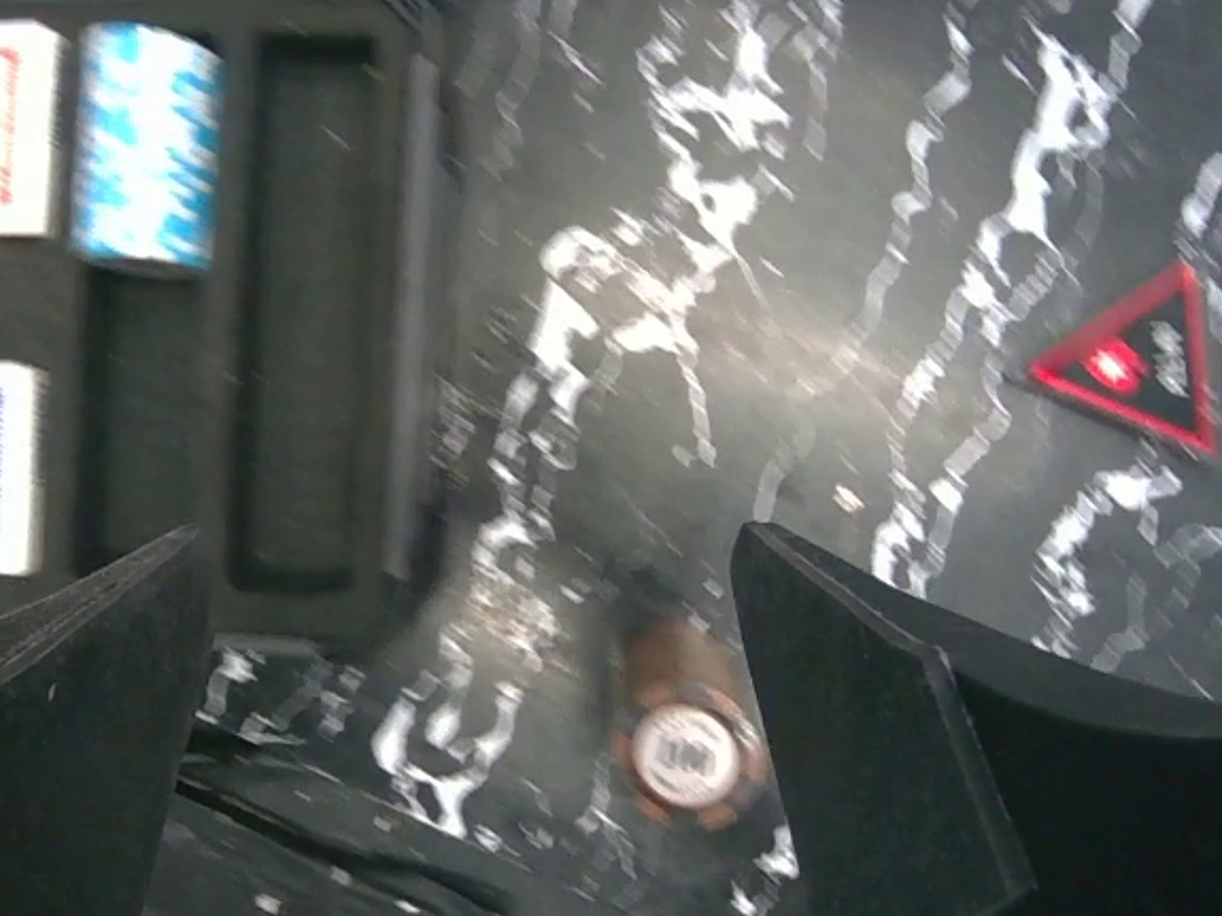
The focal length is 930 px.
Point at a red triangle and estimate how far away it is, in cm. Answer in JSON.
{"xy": [1127, 368], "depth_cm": 29.3}
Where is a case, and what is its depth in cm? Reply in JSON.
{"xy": [239, 415], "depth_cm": 29.6}
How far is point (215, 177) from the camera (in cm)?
28.4
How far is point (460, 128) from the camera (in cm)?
32.9
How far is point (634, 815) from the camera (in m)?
0.318
